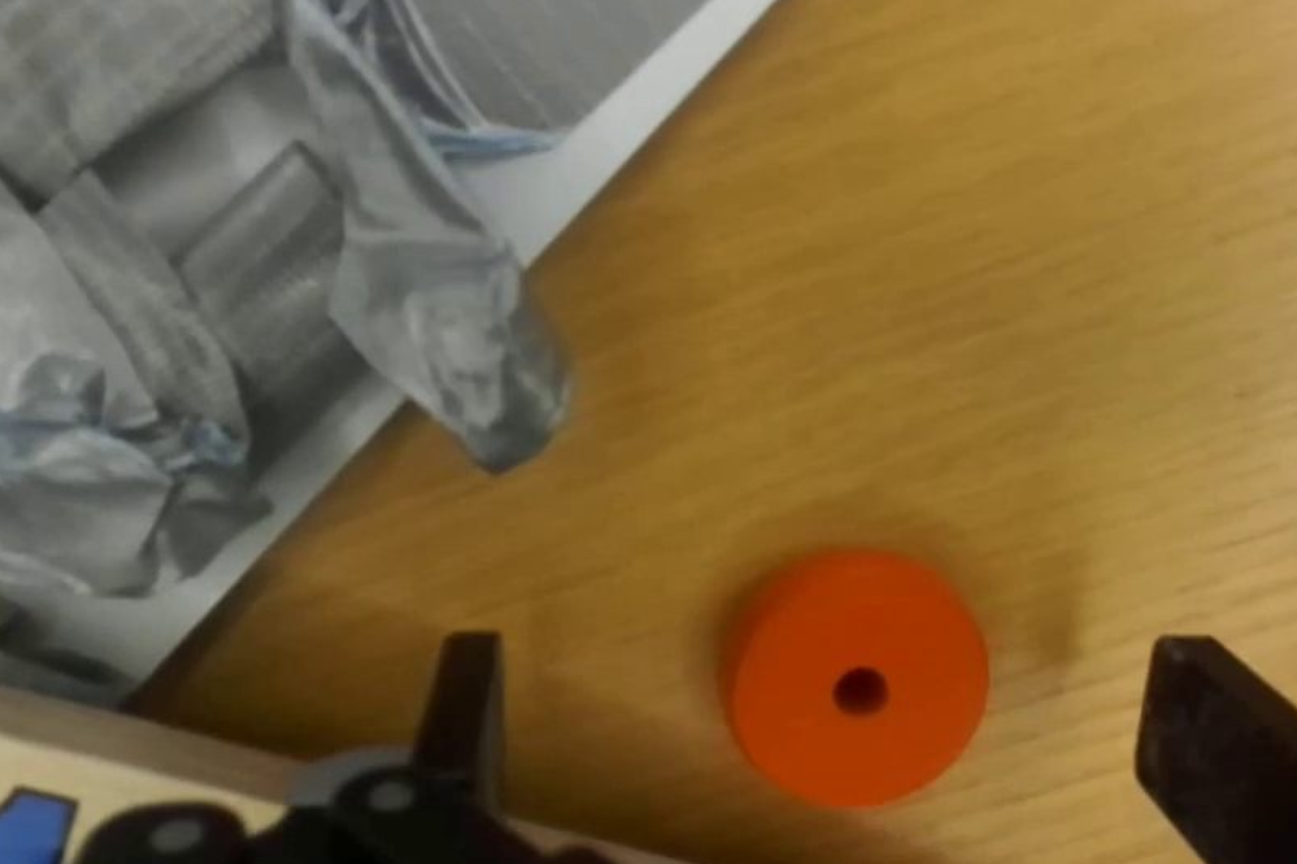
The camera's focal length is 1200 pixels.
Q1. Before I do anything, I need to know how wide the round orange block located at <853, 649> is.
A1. 36 millimetres

